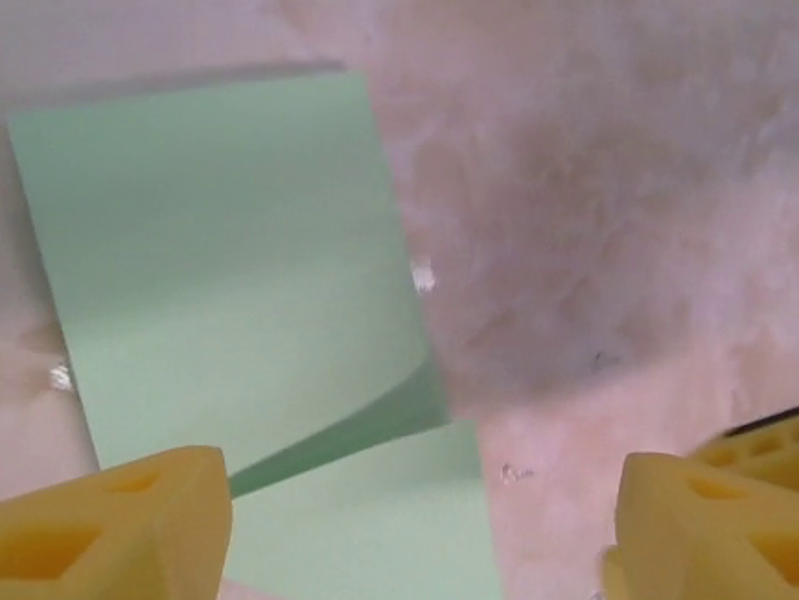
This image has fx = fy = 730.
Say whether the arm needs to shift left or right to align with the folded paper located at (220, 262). Left.
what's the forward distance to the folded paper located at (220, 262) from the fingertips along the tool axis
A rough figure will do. 10 cm.
